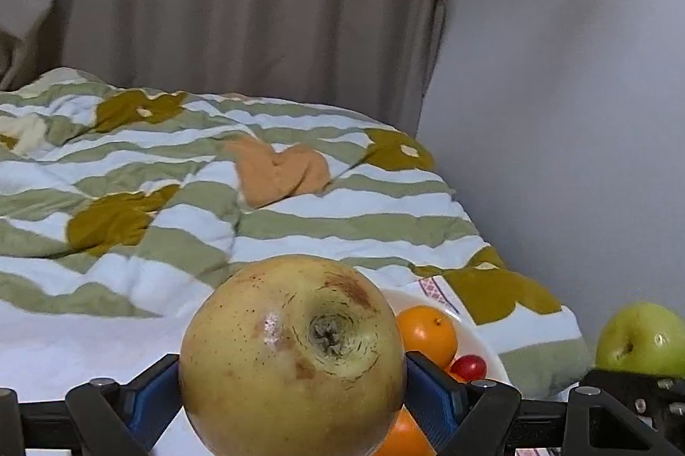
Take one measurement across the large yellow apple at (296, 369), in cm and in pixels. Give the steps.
True span ≈ 6.3 cm
Opposite edges: (182, 399), (401, 342)
Span in the image = √((401 − 182)² + (399 − 342)²) = 226 px
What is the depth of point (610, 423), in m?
0.08
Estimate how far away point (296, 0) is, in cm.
122.7
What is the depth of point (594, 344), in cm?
77.8
